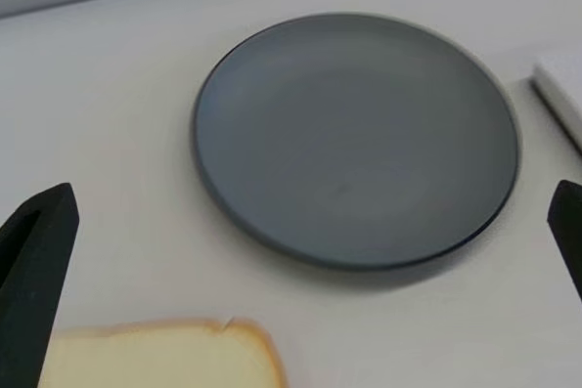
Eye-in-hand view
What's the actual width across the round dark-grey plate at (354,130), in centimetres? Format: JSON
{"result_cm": 22.3}
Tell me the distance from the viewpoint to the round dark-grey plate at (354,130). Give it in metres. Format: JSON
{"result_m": 0.454}
